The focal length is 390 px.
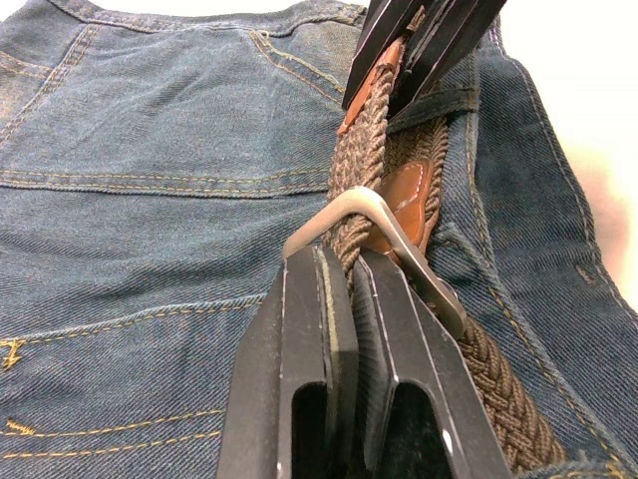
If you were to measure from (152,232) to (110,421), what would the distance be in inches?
3.08

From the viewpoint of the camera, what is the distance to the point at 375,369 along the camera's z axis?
62 millimetres

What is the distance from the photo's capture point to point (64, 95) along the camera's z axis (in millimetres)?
248

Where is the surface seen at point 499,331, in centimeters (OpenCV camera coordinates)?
(5.4, 2.7, 11.5)

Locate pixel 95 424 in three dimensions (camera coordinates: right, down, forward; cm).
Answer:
(-6.9, 5.8, 12.2)

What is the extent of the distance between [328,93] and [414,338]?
0.178 m

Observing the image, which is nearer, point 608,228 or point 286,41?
point 608,228

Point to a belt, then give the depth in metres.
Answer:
(374,170), 0.099 metres

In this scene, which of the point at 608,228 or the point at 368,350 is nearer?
the point at 368,350

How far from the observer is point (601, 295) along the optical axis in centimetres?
12.9

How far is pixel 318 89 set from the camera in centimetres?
21.8

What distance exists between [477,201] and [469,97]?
5.0cm

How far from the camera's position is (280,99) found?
8.69 inches

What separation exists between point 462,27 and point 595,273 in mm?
93

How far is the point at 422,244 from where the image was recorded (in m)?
0.118

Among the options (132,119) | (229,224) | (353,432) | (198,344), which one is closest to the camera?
(353,432)

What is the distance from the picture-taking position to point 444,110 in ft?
0.505

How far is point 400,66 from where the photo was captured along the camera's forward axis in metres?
0.129

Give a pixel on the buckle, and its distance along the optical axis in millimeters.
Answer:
(374, 214), 89 millimeters
